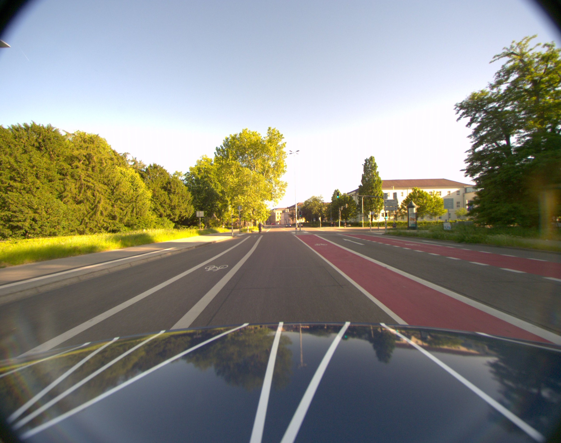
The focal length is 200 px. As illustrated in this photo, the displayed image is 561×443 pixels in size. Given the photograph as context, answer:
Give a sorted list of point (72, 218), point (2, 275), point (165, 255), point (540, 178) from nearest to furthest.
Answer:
point (2, 275)
point (165, 255)
point (540, 178)
point (72, 218)

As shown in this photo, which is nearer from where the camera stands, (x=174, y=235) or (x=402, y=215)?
(x=174, y=235)

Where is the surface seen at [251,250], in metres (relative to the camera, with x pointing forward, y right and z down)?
(12.04, -1.83, 1.66)

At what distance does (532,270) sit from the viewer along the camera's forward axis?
6.45 metres

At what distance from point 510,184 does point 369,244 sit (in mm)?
16751

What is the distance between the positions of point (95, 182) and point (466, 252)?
4356 cm

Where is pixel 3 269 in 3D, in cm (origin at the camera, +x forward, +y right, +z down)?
(763, -1078, 177)

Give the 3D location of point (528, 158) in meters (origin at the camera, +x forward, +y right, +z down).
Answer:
(17.44, 21.87, -5.80)

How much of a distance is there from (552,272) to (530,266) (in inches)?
41.6

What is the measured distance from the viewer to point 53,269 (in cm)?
758

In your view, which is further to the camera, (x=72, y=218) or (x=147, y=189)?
(x=147, y=189)

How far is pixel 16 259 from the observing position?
27.8 ft

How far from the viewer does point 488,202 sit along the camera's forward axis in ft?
65.8

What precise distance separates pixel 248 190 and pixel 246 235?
17.9 metres

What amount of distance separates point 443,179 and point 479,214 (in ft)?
230

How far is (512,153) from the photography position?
20364mm

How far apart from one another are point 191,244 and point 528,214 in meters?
28.8

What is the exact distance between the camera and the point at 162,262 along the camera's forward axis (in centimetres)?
939

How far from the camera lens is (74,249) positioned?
34.2 ft

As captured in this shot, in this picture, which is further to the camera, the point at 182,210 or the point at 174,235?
the point at 182,210

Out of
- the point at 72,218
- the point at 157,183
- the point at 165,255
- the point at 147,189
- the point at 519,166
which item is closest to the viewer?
the point at 165,255

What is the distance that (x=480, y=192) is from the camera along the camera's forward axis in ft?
78.9

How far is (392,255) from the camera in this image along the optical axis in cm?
912
